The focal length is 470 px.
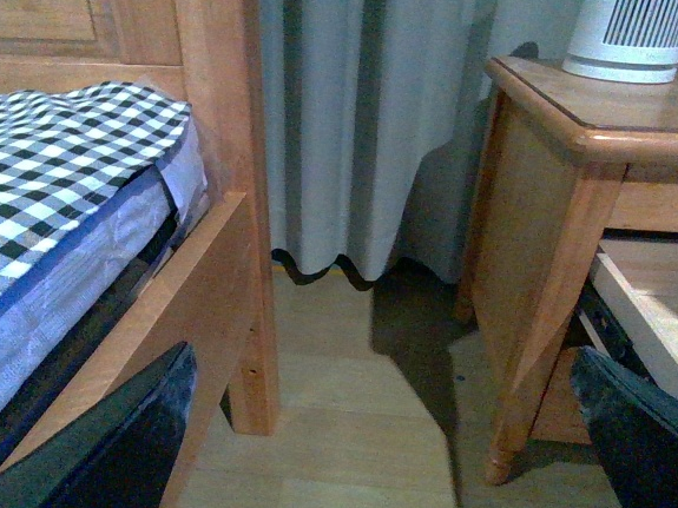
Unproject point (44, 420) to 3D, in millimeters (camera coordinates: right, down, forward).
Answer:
(-144, 82, 227)

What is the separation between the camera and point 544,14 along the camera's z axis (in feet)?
2.29

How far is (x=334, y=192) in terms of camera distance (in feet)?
2.96

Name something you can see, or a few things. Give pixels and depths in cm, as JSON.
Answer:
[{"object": "black-and-white checked sheet", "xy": [58, 164], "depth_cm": 28.8}, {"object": "quilted blue-grey mattress", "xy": [45, 305], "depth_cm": 23.8}]

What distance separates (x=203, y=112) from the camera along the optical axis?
0.44 m

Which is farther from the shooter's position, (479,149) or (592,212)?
(479,149)

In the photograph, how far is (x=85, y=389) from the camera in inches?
9.59

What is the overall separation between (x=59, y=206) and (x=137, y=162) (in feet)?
0.26

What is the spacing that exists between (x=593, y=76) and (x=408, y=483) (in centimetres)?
55.5

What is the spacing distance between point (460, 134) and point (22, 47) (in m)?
0.63

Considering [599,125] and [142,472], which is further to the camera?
[599,125]

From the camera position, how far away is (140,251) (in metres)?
0.33

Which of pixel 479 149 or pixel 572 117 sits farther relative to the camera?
pixel 479 149

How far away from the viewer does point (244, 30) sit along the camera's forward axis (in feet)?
1.33

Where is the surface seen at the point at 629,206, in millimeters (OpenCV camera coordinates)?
(245, -40, 395)

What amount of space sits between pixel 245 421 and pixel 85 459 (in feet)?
2.07

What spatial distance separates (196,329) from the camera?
0.36 meters

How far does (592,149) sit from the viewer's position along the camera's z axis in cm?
36.3
